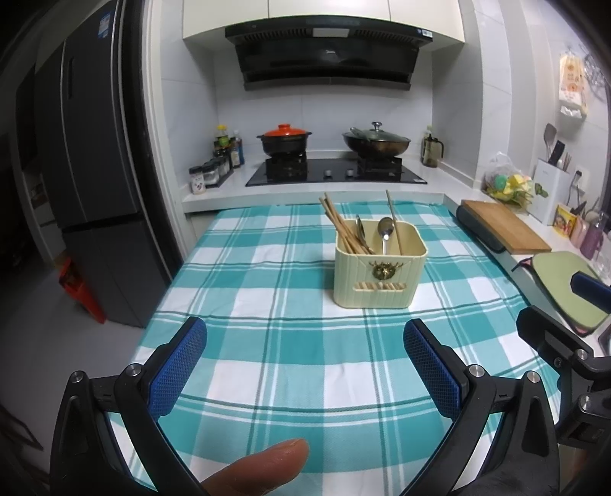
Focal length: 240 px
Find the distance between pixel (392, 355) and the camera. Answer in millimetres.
Looks like 337 millimetres.
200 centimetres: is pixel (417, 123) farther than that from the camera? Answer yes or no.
no
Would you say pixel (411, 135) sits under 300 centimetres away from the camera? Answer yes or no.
yes
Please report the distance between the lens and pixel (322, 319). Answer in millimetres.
Close to 412 millimetres.
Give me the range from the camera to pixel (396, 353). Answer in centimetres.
It's about 33.8 centimetres away.
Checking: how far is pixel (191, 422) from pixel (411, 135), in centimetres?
Roughly 152.9 centimetres.
